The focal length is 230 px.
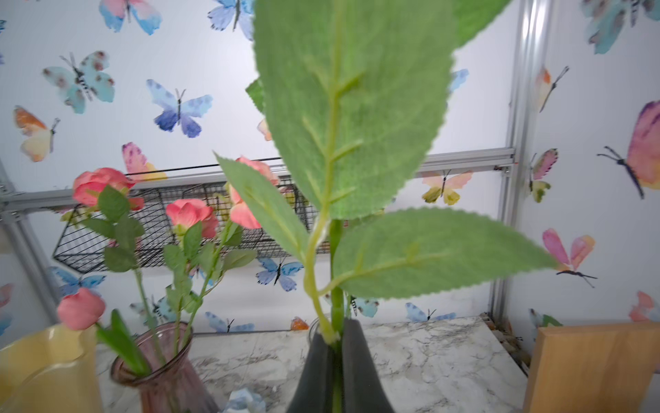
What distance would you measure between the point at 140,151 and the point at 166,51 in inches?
8.48

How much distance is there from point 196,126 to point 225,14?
8.61 inches

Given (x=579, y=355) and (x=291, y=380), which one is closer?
(x=579, y=355)

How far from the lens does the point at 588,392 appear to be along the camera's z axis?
319 mm

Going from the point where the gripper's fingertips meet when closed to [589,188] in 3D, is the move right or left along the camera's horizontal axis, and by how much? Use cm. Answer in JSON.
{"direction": "right", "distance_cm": 43.7}

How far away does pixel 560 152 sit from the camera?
0.431m

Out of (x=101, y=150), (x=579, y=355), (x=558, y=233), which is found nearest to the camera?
(x=579, y=355)

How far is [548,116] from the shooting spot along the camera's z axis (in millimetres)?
449

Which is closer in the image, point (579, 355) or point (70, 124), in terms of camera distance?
point (579, 355)

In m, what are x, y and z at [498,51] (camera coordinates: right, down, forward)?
(0.344, -0.294, 0.475)

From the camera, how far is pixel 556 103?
1.409 ft

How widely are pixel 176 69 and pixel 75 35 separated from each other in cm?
19.9

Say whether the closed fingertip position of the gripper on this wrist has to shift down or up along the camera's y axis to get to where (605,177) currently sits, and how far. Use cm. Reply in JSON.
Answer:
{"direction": "up", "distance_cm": 9.1}

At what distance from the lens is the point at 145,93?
502 millimetres

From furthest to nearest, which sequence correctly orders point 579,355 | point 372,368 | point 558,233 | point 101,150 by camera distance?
point 101,150, point 558,233, point 579,355, point 372,368

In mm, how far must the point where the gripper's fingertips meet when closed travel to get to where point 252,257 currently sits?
247

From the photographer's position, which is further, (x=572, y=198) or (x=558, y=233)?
(x=558, y=233)

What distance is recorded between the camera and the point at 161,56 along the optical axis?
0.481m

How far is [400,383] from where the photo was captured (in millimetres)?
471

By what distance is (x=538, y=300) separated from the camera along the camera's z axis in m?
0.512

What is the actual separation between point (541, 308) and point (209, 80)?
858mm

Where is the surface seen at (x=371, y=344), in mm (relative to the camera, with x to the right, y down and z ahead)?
(96, 315, 561)

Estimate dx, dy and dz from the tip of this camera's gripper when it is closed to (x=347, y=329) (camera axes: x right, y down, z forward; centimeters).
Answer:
(0.5, -0.7, -0.9)

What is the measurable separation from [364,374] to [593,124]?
54.4 cm

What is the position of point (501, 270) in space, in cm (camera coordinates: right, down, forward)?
(4.8, 1.7, 6.6)

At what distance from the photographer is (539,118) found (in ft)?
1.526
